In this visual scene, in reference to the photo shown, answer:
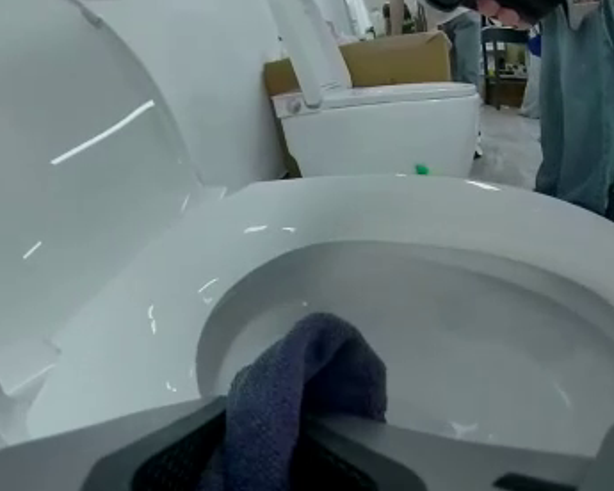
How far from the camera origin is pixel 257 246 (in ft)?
0.811

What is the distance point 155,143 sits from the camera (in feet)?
0.929

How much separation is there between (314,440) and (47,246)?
24.8 cm

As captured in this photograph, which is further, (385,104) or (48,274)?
(385,104)

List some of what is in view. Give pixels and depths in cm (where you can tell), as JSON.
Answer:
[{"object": "dark blue cloth", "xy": [292, 410], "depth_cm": 8.0}, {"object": "bowl", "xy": [479, 338]}]

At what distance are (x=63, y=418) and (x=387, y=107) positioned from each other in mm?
940

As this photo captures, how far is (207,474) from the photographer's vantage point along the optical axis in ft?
0.230

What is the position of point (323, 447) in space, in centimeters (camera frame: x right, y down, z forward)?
(0.8, 6.2, 7.1)

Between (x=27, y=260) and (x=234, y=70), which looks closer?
(x=27, y=260)

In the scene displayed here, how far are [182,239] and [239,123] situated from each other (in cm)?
94.7

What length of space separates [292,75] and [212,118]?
1.728ft

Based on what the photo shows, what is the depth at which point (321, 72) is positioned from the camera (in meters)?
0.965

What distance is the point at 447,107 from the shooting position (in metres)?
0.745

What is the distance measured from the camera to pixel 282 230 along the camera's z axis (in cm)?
25.9

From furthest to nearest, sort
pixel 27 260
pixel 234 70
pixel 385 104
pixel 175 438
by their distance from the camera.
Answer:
pixel 234 70, pixel 385 104, pixel 27 260, pixel 175 438

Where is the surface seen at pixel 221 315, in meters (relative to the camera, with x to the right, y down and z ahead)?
(-0.071, 0.059, 0.212)

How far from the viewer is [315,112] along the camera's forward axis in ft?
2.852

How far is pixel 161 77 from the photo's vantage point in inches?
25.38
